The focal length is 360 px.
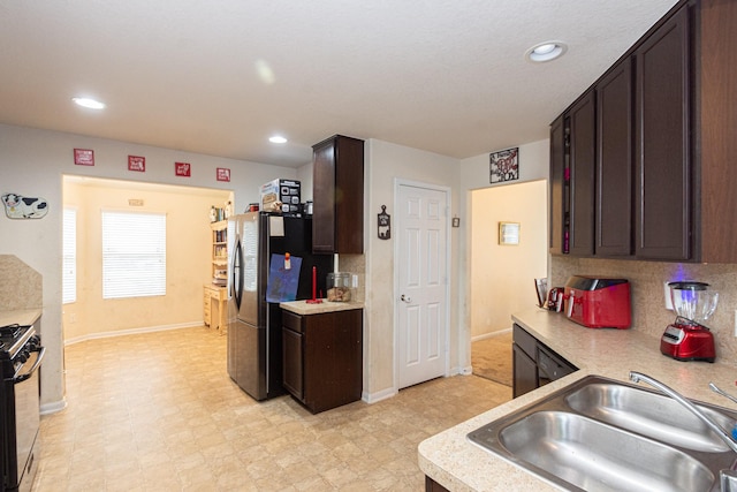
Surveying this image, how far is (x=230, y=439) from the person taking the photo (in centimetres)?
265

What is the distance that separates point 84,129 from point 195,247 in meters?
3.49

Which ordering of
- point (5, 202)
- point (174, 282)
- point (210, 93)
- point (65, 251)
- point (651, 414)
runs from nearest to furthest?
1. point (651, 414)
2. point (210, 93)
3. point (5, 202)
4. point (65, 251)
5. point (174, 282)

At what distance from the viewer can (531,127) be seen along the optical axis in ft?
9.60

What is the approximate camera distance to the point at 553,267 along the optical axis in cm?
320

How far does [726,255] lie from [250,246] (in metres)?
3.19

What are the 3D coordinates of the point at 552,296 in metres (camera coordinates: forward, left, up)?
(3.01, -1.54, -0.43)

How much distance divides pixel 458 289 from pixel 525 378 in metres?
1.61

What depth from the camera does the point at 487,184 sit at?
3.81 metres

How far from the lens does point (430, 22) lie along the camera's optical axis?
1.56m

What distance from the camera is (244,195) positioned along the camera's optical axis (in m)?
4.18

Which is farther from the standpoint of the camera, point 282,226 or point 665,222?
point 282,226

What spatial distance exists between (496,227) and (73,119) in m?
5.24

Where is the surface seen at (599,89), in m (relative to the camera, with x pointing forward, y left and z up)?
(2.03, -1.31, 0.89)

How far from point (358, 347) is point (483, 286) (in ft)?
9.48

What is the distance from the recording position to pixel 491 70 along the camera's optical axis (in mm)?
2000

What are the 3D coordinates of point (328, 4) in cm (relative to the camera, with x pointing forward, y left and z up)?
(145, 16, 98)

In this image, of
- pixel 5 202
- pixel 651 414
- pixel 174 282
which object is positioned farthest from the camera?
pixel 174 282

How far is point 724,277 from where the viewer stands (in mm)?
1669

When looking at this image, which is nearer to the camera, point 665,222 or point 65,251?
point 665,222

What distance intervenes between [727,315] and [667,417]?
2.44 feet

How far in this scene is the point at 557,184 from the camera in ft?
8.66

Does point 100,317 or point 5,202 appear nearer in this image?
point 5,202
